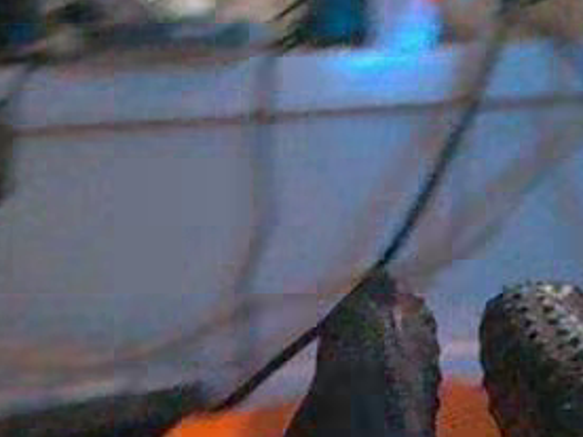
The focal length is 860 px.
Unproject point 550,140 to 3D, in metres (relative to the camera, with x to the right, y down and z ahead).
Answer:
(0.165, -0.050, 0.539)

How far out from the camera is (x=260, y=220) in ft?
1.79

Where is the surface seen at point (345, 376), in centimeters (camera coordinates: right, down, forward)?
(0.5, 1.5, 8.0)

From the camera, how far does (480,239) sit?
551 mm

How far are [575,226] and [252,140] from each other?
21.7 cm

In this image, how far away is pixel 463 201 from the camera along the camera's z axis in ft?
1.79

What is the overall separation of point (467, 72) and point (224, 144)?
0.16 m

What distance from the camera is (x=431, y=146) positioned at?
53.8 cm

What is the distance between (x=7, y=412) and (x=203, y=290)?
0.452 ft

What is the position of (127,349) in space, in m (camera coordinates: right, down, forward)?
(-0.103, 0.084, 0.554)

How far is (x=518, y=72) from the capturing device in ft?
1.73

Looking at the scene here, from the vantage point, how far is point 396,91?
529 millimetres

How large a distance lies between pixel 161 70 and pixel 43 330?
0.18 meters

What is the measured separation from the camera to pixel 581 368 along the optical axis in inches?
2.97

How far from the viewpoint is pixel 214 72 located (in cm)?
52.2

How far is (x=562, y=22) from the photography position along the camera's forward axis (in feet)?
1.72
